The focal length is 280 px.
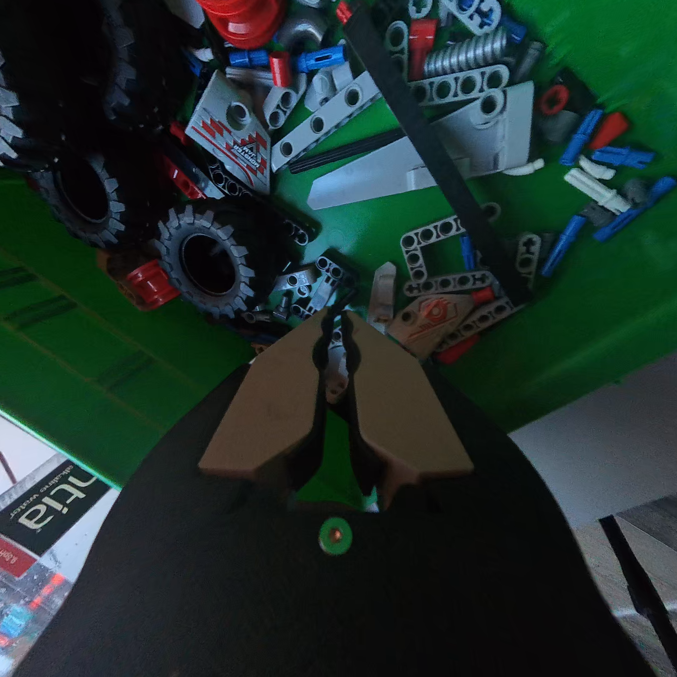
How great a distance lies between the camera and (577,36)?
82 millimetres

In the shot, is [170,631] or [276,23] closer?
[170,631]

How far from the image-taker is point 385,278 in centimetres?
13.7

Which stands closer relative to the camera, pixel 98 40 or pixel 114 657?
pixel 114 657

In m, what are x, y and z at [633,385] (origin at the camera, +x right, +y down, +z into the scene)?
(0.142, 0.023, 0.137)

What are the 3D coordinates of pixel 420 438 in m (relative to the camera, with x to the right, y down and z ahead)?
(0.021, 0.025, 0.071)

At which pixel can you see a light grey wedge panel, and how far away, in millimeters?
(363, 175), 120 millimeters

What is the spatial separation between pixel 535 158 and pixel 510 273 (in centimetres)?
4.1

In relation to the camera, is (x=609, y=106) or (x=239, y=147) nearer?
(x=609, y=106)

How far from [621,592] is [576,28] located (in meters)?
2.064

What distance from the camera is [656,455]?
0.151 meters

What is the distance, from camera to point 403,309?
14.2 centimetres

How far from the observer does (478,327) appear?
5.33 inches

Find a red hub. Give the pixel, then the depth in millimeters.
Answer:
(150,284), 151 millimeters

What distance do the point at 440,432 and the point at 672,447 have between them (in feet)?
0.545

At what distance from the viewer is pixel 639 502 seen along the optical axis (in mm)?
167

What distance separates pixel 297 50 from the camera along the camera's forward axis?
108 millimetres

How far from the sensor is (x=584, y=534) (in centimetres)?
121.7

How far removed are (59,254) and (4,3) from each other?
0.341ft
